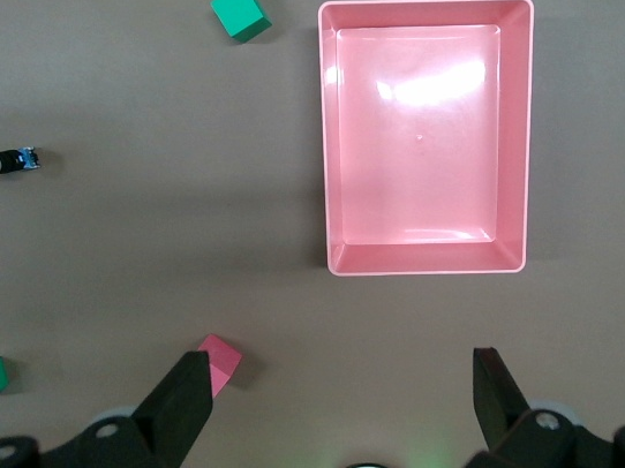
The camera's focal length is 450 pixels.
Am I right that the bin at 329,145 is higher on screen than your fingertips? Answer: yes
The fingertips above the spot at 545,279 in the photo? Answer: no
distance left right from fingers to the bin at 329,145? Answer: 37 mm left
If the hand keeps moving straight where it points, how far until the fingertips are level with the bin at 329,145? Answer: 394 mm
